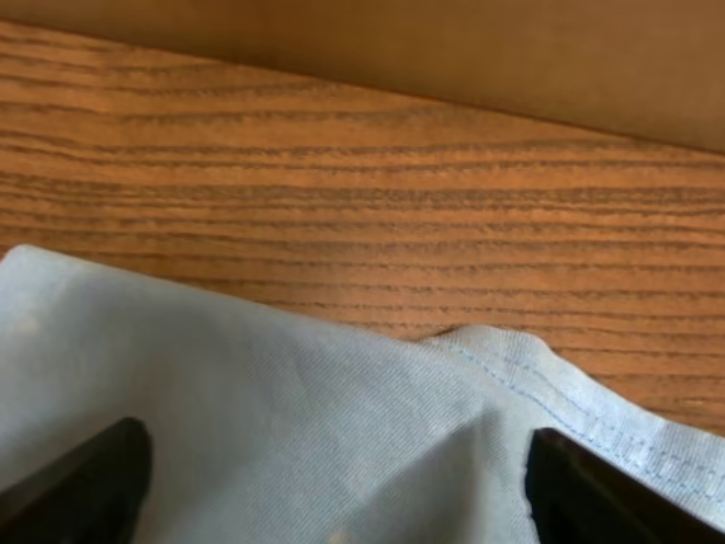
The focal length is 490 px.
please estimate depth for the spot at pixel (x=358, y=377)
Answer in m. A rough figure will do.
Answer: 0.12 m.
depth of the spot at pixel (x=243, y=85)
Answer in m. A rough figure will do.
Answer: 0.14 m.
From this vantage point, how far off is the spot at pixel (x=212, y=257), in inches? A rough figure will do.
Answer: 5 in.
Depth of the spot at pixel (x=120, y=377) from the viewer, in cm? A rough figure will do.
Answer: 11 cm.
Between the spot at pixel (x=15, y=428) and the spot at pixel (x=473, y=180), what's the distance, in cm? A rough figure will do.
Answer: 13 cm.
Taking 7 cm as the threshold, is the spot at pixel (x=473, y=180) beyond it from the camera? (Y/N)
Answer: Y.
